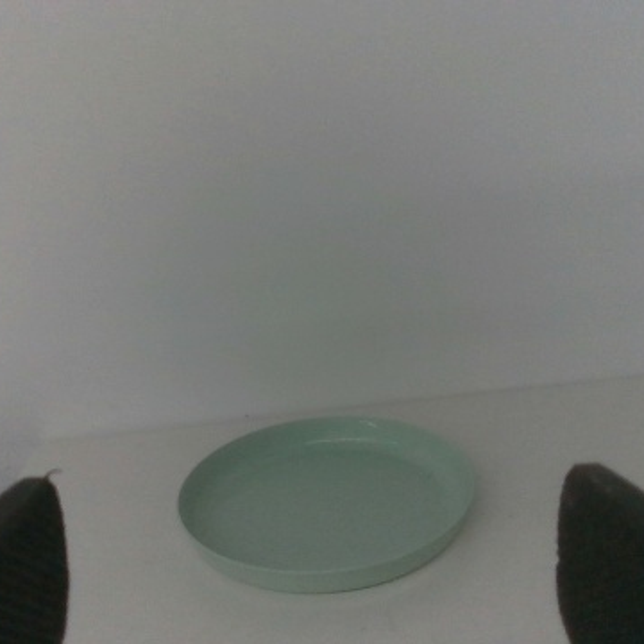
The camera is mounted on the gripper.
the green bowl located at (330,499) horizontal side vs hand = right
